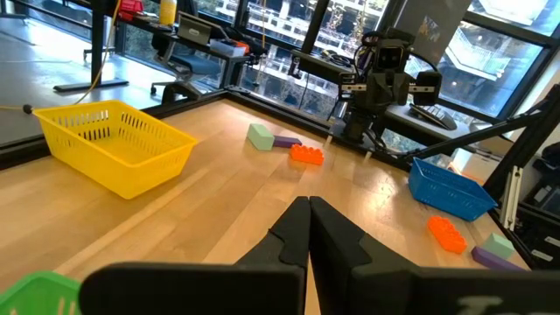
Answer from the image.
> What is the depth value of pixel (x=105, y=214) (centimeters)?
Its depth is about 30.5cm.
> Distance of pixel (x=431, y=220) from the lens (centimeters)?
It's about 51.6cm away.
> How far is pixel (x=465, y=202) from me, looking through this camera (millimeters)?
It's about 580mm away.
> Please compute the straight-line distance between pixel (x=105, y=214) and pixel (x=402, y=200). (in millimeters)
I get 521mm.
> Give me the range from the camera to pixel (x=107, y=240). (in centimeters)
Close to 27.8cm.
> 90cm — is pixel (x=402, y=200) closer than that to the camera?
yes
